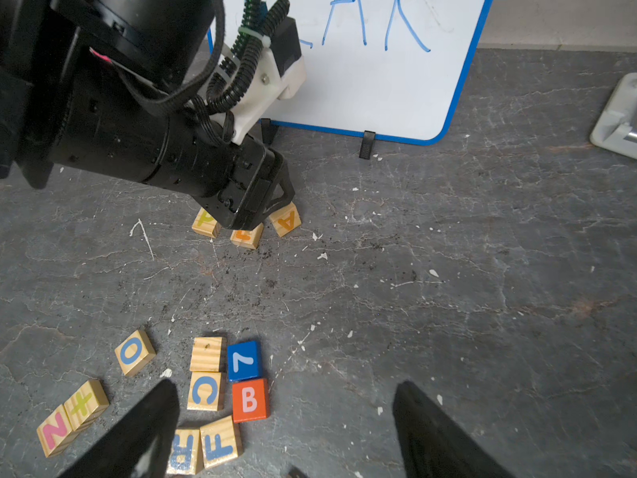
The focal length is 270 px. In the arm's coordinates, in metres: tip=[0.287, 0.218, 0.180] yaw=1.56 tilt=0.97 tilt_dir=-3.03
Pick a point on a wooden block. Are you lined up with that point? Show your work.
Wooden block: pixel (222, 442)
Where the gripper would land, going straight down: (322, 393)
Gap right in the image ≈ -0.085 m
Gap up in the image ≈ -0.035 m
Image right, in the arm's axes = (cos(yaw), sin(yaw)) = (cos(1.56), sin(1.56)) = (0.011, 1.000)
Image up, in the arm's axes = (-sin(yaw), cos(yaw)) = (-1.000, 0.011)
Move = gap right × image right + gap up × image up = -0.085 × (0.011, 1.000) + (-0.035) × (-1.000, 0.011) = (0.034, -0.085) m
New position = tip + move = (0.287, 0.218) + (0.034, -0.085) = (0.321, 0.133) m
Distance to move = √(0.034² + (-0.085)²) = 0.092 m
Lined up (within 0.02 m)? 0.092 ≥ 0.02, so no
